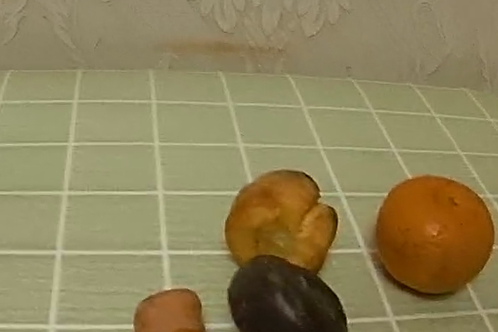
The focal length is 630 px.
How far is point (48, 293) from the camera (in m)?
0.21
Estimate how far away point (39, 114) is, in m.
0.29
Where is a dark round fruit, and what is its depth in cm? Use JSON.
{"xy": [282, 310], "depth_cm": 17.0}
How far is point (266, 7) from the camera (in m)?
0.34
